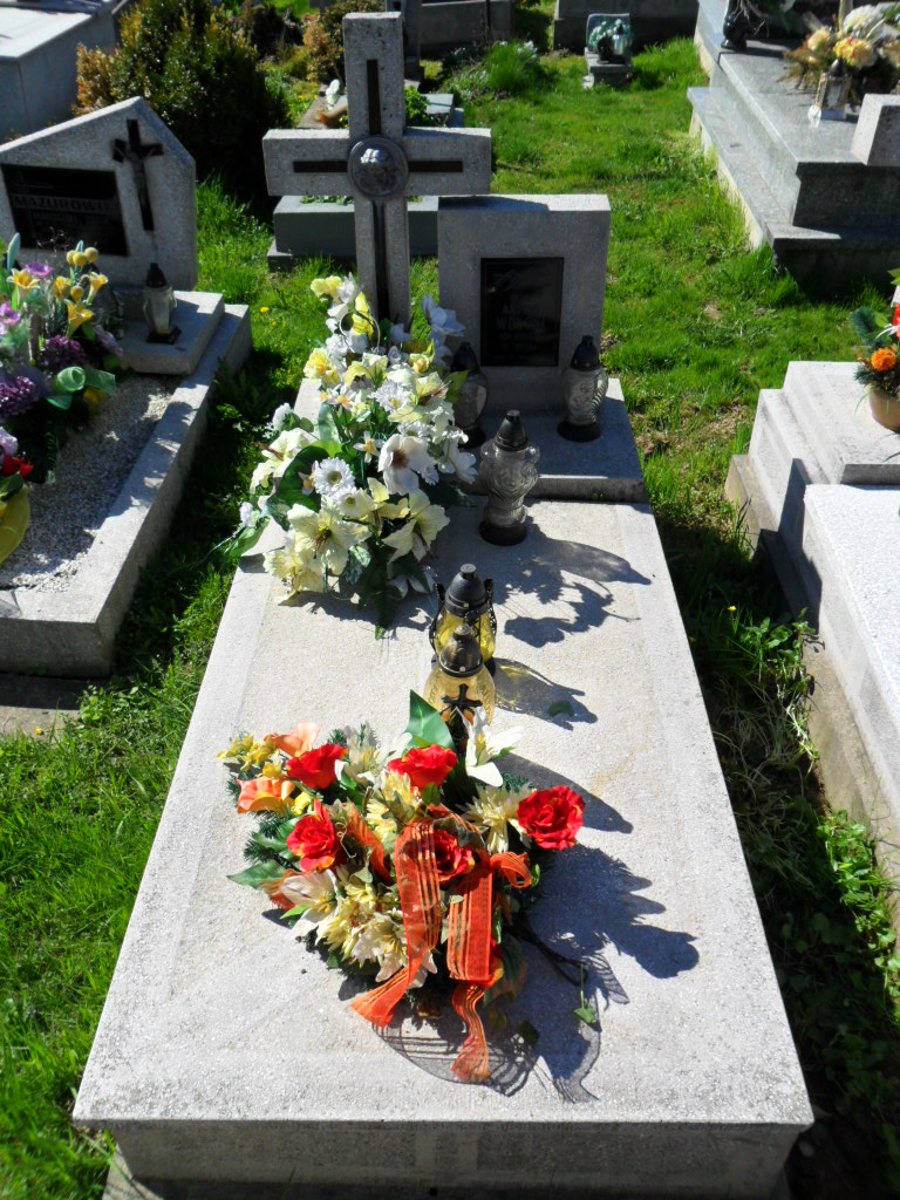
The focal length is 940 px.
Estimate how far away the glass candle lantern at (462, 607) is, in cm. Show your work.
Edge pixels: (465, 564), (491, 670)
True size ≈ 20.7 cm
Apparent size = √((491 − 465)² + (670 − 564)²) = 109 px
Depth = focal length × true size ÷ apparent size = 940 × 20.7 ÷ 109 = 178.5 cm
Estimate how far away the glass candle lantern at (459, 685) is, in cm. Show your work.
Edge pixels: (466, 623), (459, 748)
True size ≈ 21.3 cm
Apparent size = √((466 − 459)² + (748 − 623)²) = 125 px
Depth = focal length × true size ÷ apparent size = 940 × 21.3 ÷ 125 = 160.2 cm
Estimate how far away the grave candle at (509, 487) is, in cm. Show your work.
Edge pixels: (514, 410), (503, 546)
True size ≈ 30.5 cm
Apparent size = √((514 − 503)² + (546 − 410)²) = 136 px
Depth = focal length × true size ÷ apparent size = 940 × 30.5 ÷ 136 = 210.8 cm
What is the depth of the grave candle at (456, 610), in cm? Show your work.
Edge pixels: (464, 564), (491, 670)
True size ≈ 20.8 cm
Apparent size = √((491 − 464)² + (670 − 564)²) = 109 px
Depth = focal length × true size ÷ apparent size = 940 × 20.8 ÷ 109 = 179.4 cm
